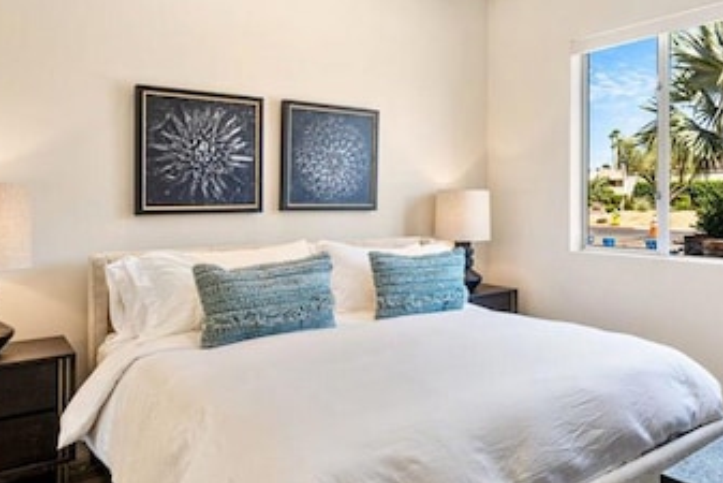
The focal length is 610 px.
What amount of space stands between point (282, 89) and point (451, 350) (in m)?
2.04

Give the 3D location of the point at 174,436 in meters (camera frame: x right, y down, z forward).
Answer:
(-0.57, 0.60, 2.08)

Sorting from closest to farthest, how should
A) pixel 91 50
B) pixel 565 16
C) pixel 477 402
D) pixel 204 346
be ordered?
1. pixel 477 402
2. pixel 204 346
3. pixel 91 50
4. pixel 565 16

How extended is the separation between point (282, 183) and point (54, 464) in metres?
1.75

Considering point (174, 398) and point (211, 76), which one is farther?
point (211, 76)

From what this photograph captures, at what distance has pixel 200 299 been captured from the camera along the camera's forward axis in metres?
2.85

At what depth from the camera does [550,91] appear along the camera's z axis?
405cm

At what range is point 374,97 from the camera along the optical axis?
4082 millimetres

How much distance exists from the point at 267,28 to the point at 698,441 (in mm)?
3091

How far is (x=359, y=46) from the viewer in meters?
4.00

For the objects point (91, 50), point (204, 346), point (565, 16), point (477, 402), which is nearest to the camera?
point (477, 402)

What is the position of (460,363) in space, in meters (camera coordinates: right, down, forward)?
(0.38, 0.45, 2.30)

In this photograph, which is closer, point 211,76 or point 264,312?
point 264,312

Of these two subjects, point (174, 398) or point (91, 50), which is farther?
point (91, 50)

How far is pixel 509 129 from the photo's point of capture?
4.40m

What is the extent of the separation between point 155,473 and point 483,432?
3.45ft

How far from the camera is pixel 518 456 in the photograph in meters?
1.89

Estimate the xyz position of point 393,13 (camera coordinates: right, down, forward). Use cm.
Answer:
(23, -156, 412)

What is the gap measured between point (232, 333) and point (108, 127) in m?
1.34

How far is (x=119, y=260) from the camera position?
3.11 meters

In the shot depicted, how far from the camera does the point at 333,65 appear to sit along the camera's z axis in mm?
3910

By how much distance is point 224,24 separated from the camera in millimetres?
3538

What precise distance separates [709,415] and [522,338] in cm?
82
